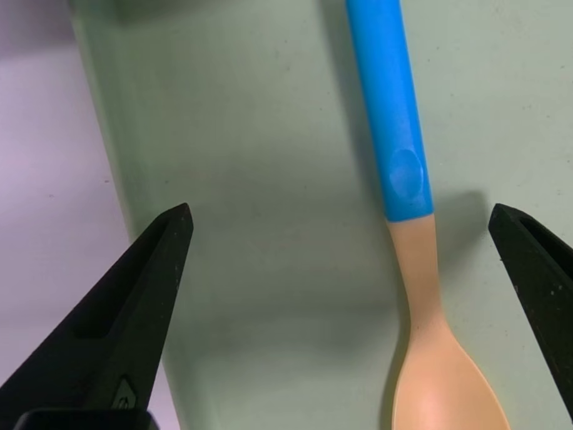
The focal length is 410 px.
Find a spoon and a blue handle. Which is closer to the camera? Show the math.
Spoon: pixel (447, 409), depth ≈ 14.3 cm
Blue handle: pixel (383, 63), depth ≈ 11.2 cm
Compare the depths: 11.2 < 14.3
Answer: blue handle
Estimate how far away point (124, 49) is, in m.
0.128
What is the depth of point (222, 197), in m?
0.137
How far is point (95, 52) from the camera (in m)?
0.131
